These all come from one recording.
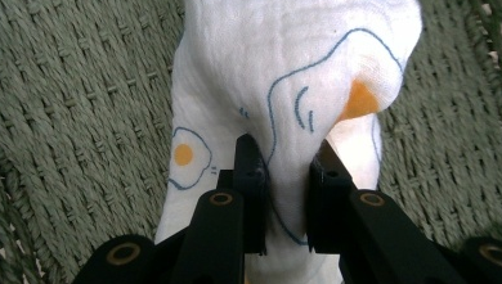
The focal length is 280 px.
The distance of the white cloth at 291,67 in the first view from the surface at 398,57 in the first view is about 0.036 m.
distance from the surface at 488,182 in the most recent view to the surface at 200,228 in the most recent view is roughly 0.172 m
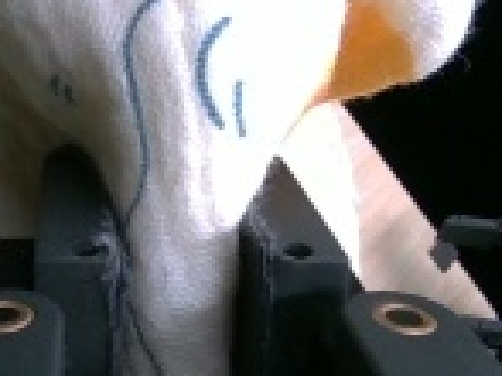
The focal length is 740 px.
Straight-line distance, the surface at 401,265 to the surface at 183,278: 0.559 m.
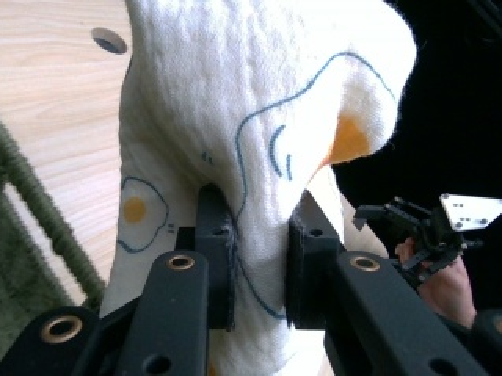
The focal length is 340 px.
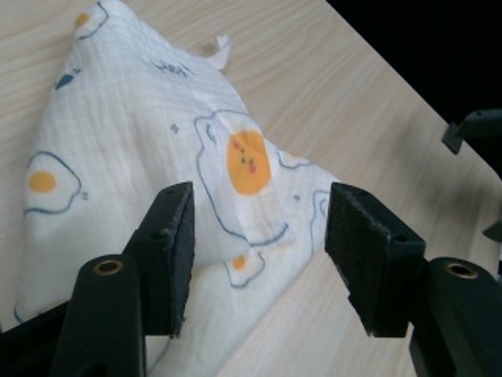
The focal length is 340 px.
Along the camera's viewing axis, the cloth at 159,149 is 0.149 m out.
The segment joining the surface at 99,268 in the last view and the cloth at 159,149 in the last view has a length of 0.088 m.
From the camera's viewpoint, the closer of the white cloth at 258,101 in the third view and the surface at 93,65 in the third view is the white cloth at 258,101 in the third view.
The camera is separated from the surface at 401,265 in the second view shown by 0.631 m.
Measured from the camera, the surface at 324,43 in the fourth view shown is 0.345 m away.
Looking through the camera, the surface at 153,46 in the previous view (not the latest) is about 0.084 m away.
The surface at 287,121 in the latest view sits 0.261 m from the camera.
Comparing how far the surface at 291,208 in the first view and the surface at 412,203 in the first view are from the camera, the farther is the surface at 412,203 in the first view.
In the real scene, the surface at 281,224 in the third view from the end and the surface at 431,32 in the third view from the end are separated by 0.032 m, point to point.
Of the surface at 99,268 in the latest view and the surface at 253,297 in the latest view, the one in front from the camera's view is the surface at 99,268 in the latest view.
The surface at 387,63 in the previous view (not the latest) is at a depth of 0.090 m.
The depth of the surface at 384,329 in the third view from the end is 0.075 m.
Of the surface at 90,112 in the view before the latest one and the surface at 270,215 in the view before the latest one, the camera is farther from the surface at 90,112 in the view before the latest one.
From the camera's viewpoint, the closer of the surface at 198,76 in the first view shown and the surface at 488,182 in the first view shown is the surface at 198,76 in the first view shown.
